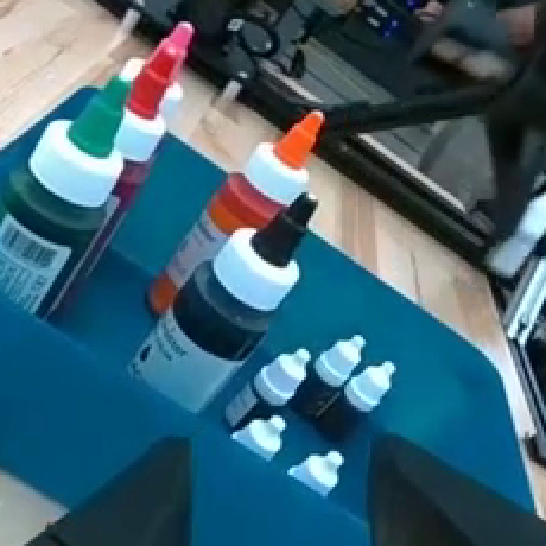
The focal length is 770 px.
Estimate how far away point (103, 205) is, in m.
0.262
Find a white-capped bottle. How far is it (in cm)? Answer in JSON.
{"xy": [271, 388], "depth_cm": 34.2}
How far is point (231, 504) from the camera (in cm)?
26.0
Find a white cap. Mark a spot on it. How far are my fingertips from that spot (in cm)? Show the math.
Where the fingertips would meet: at (288, 474), depth ≈ 11.0 cm
White cap: at (77, 176), depth ≈ 24.7 cm
Ahead = object depth − fingertip depth = 24.7 − 11.0 = 13.7 cm
Right of the fingertips ≈ -5.5 cm
Down from the fingertips ≈ -7.1 cm
Straight-line distance = √(ahead² + right² + down²) = √(13.7² + (-5.5)² + (-7.1)²) = 16.4 cm
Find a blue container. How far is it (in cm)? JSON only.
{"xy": [13, 381], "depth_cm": 24.8}
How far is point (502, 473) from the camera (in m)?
0.344
